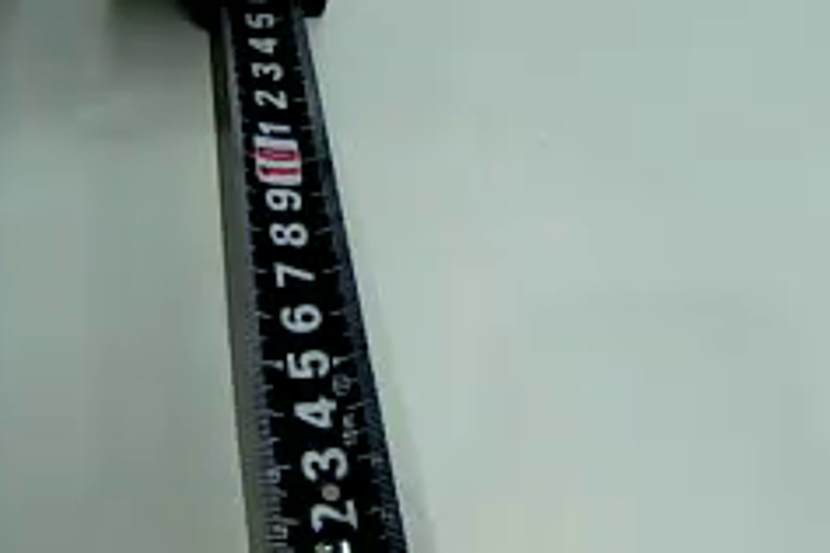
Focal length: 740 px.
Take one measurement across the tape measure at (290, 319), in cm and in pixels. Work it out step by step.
True size ~ 2.5 cm
Edge pixels: (232, 330), (360, 306)
Apparent size = sqrt((360 - 232)**2 + (330 - 306)**2) = 130 px
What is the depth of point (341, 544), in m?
0.117
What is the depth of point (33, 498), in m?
0.135
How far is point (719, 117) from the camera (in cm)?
18.5
